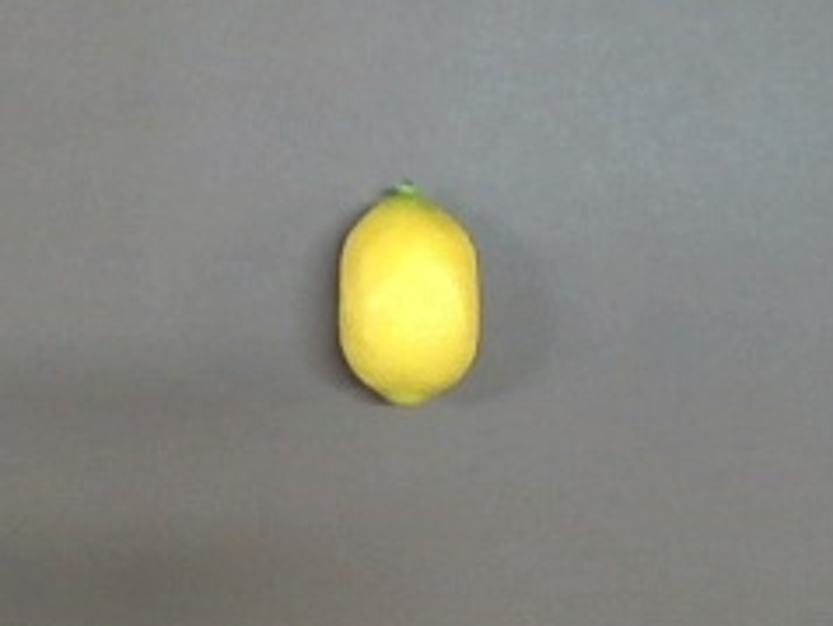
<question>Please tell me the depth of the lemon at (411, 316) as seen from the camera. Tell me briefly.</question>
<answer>Depth: 54.9 cm.</answer>
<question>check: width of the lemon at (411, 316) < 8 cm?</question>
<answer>yes</answer>
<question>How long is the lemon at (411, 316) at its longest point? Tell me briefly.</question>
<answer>That's around 9.1 cm.</answer>
